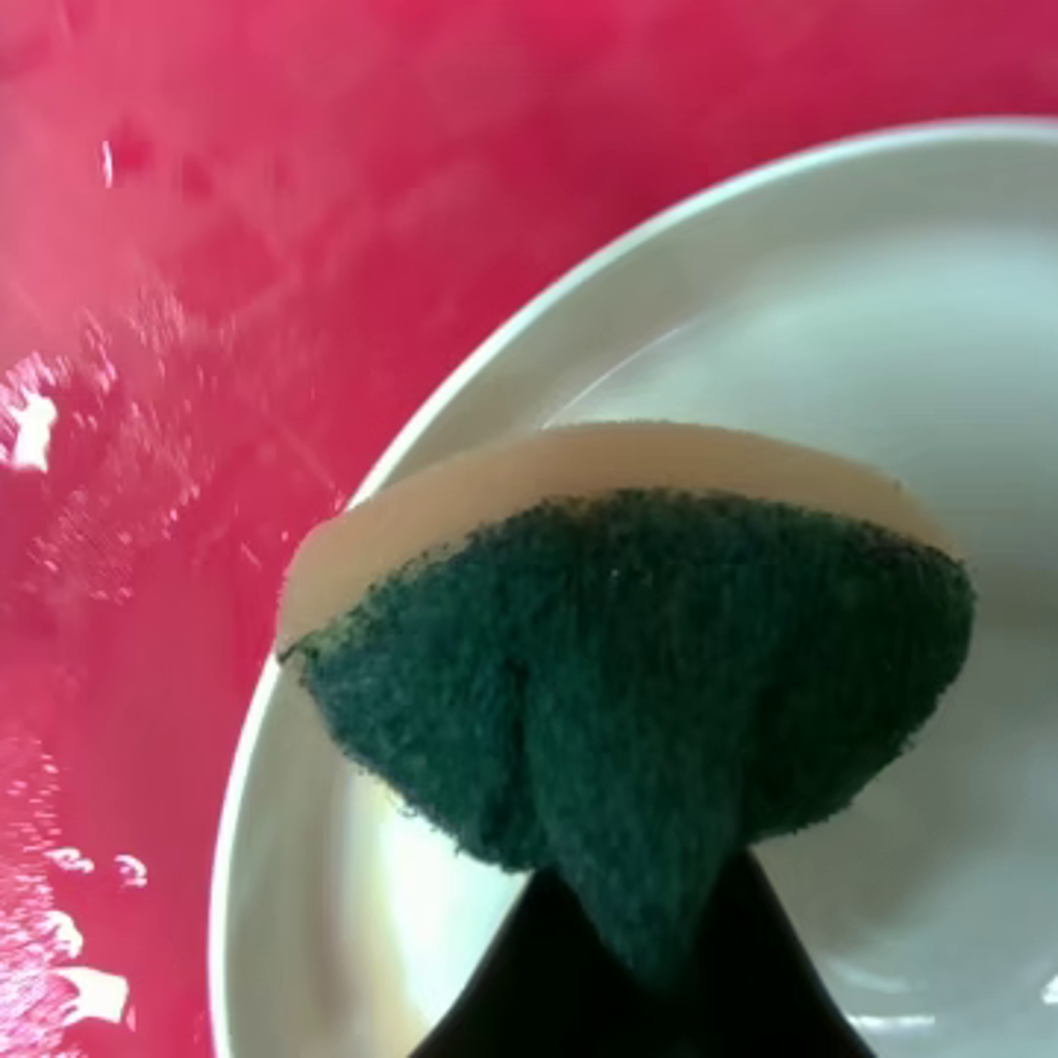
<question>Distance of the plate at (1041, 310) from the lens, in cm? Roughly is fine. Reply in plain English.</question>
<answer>In camera coordinates, the plate at (1041, 310) has a depth of 13 centimeters.</answer>
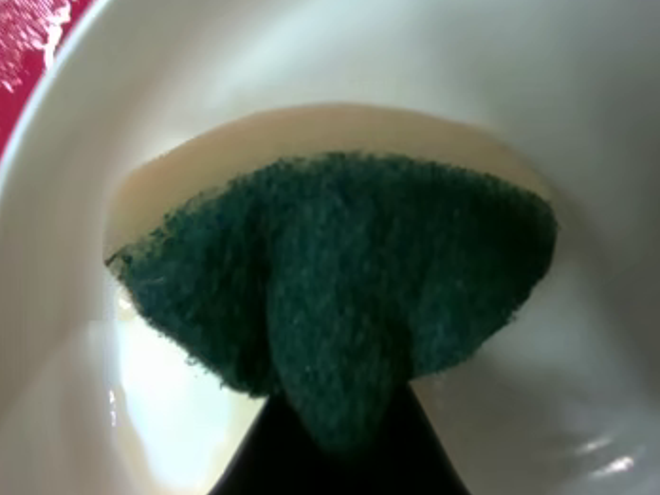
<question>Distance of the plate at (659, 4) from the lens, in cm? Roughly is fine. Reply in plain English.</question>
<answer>In camera coordinates, the plate at (659, 4) has a depth of 9 centimeters.</answer>
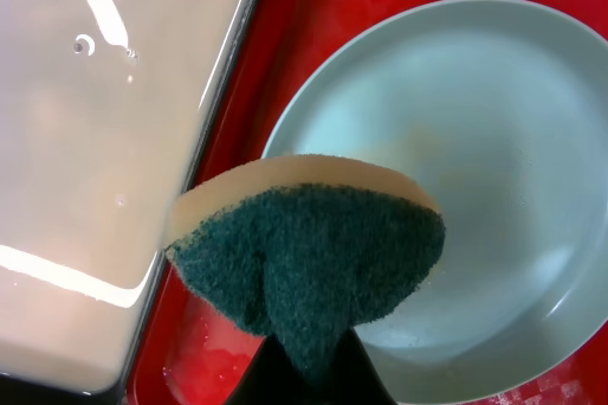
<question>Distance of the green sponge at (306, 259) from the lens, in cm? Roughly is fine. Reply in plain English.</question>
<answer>In camera coordinates, the green sponge at (306, 259) has a depth of 8 centimeters.</answer>
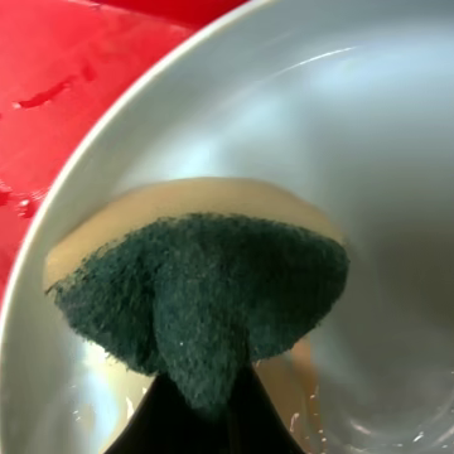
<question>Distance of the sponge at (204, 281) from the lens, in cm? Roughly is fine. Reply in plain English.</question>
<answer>In camera coordinates, the sponge at (204, 281) has a depth of 8 centimeters.</answer>
